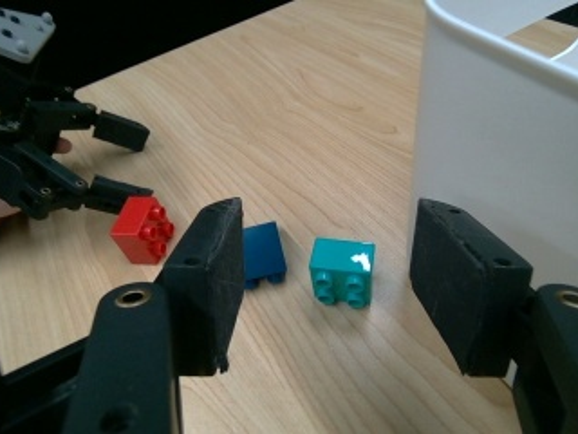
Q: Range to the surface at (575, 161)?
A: 0.087 m
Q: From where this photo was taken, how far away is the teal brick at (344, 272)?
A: 0.195 m
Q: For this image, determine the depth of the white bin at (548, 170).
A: 0.095 m
